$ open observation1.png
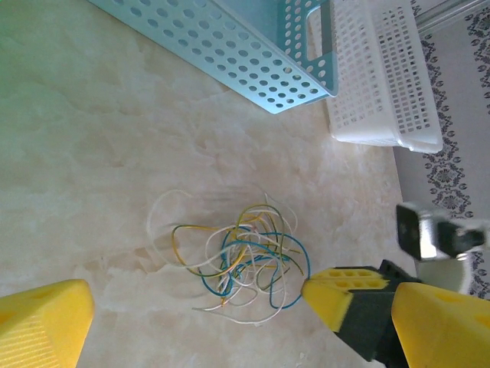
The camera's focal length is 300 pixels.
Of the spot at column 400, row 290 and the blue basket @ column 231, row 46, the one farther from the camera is the blue basket @ column 231, row 46.
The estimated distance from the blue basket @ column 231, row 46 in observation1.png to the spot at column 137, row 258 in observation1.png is 0.194 metres.
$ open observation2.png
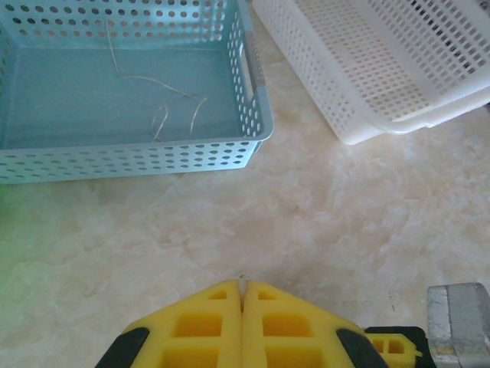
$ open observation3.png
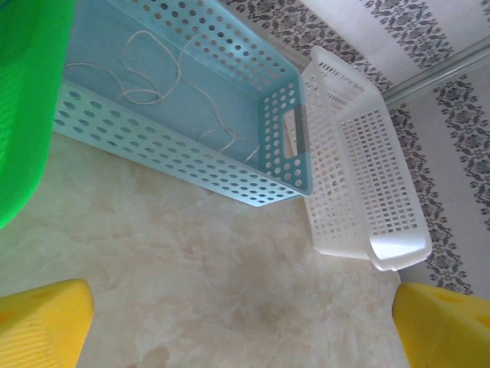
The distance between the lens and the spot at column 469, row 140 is 0.655 metres.
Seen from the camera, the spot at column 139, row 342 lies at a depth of 0.258 metres.
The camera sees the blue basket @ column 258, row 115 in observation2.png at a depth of 0.308 metres.
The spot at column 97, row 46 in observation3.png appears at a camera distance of 0.316 metres.
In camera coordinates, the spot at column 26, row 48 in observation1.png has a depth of 0.201 metres.
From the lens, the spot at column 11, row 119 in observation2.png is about 0.338 metres away.
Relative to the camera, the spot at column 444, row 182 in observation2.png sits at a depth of 0.412 metres.
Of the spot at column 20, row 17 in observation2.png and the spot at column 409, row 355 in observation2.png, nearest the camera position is the spot at column 409, row 355 in observation2.png.
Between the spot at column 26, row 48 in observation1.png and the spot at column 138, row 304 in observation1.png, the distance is 0.194 metres.
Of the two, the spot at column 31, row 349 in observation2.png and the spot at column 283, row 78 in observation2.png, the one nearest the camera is the spot at column 31, row 349 in observation2.png.
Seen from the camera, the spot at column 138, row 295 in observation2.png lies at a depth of 0.298 metres.
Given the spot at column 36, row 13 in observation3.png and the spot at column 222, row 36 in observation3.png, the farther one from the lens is the spot at column 222, row 36 in observation3.png.
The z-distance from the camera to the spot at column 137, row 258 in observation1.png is 0.227 metres.
